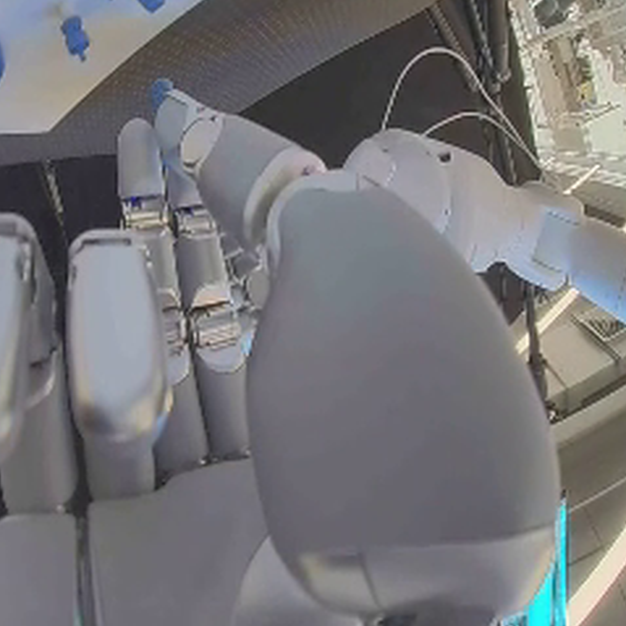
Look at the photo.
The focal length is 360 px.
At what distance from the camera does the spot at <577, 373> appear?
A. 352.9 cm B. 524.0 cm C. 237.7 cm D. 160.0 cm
A
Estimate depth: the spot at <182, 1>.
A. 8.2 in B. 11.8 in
A
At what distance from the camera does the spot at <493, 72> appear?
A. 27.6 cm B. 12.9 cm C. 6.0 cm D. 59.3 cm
D
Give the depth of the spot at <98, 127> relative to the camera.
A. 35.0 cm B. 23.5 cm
A
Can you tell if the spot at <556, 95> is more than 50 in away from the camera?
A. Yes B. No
A
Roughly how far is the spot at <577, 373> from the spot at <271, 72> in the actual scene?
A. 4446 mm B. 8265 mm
A
